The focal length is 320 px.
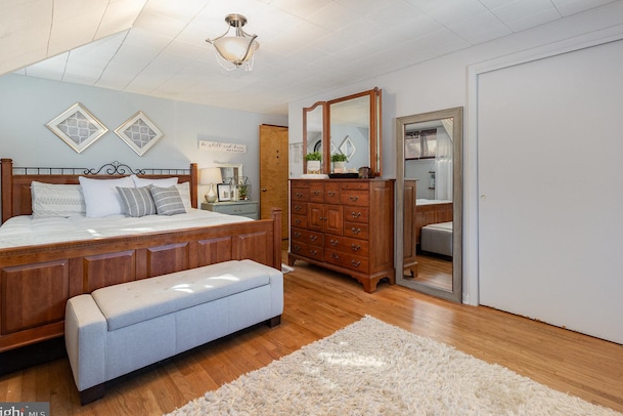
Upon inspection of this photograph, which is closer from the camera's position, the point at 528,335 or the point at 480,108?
the point at 528,335

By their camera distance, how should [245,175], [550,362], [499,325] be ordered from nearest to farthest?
[550,362] → [499,325] → [245,175]

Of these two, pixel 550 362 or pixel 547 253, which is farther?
pixel 547 253

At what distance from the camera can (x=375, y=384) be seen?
179cm

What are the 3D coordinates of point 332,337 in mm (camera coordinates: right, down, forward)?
(155, 943, 2328)

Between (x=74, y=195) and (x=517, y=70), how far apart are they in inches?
177

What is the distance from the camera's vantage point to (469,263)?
3050 mm

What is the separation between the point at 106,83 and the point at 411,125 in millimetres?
3659

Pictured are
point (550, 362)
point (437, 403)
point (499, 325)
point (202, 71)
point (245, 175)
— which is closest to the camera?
point (437, 403)

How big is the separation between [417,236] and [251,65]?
8.29 ft

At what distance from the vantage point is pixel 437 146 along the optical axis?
10.7 feet

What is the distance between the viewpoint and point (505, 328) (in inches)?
101

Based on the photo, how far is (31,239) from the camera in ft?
6.81

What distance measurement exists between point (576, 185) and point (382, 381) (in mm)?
2082

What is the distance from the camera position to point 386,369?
1938 millimetres

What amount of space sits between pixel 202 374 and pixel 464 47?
11.2 feet

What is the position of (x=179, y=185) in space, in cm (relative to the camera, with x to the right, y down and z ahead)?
(-176, -29, 421)

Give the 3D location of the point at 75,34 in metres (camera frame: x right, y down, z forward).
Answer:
(-1.64, -1.20, 2.17)

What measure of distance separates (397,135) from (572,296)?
2.10 m

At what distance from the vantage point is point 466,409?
160 centimetres

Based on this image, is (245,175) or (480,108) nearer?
(480,108)

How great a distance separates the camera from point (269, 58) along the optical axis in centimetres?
315

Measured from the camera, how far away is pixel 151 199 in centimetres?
354
